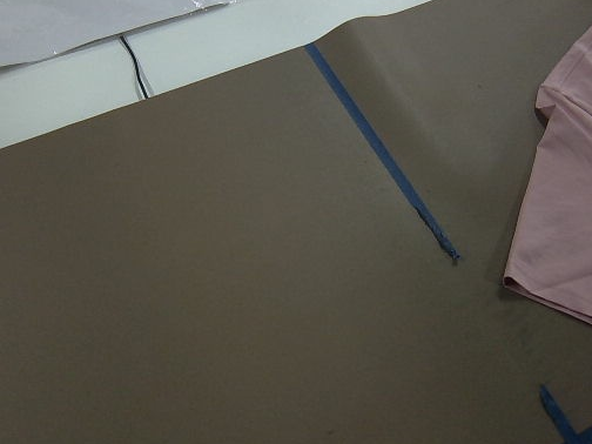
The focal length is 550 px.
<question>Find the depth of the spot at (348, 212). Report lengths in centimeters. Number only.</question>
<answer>44.0</answer>
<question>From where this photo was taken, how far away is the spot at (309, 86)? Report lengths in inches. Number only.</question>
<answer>19.8</answer>
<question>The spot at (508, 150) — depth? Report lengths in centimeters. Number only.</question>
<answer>47.3</answer>
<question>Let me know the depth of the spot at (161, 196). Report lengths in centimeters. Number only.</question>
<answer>44.4</answer>
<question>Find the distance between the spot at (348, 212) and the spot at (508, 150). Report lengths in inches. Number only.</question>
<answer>6.1</answer>
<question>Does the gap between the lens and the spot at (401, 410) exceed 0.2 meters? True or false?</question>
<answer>true</answer>
